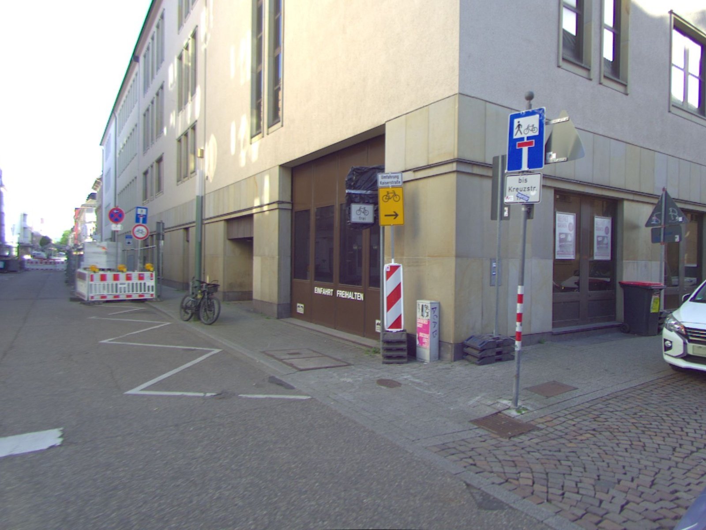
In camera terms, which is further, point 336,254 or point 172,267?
point 172,267

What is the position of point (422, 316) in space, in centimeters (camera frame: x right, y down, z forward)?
(111, 79, 700)

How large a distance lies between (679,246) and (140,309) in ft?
51.1

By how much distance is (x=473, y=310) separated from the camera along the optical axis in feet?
22.5

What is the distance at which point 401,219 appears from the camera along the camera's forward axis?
724cm

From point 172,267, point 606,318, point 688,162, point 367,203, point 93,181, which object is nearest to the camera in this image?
point 367,203

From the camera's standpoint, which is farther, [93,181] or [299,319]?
[93,181]

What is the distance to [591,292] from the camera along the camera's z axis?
8.66 m

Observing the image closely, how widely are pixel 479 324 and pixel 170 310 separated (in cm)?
1022

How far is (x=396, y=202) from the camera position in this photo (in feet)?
23.8

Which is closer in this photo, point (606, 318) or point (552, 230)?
point (552, 230)

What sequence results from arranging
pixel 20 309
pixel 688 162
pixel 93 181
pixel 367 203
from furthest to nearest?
pixel 93 181 > pixel 20 309 > pixel 688 162 > pixel 367 203

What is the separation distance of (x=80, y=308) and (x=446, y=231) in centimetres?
1303

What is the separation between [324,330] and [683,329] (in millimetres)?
6780

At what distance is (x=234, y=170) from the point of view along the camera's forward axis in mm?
15299

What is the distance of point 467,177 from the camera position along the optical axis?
673 centimetres

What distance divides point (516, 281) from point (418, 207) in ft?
6.77

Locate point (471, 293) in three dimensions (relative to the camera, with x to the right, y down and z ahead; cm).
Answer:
(186, 42, 681)

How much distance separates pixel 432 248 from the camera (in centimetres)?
710

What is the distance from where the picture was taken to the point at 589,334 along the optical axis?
838 centimetres

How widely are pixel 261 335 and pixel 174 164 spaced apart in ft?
55.2

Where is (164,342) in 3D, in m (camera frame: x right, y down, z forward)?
(-3.58, 1.41, 8.56)

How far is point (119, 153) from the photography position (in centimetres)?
4478
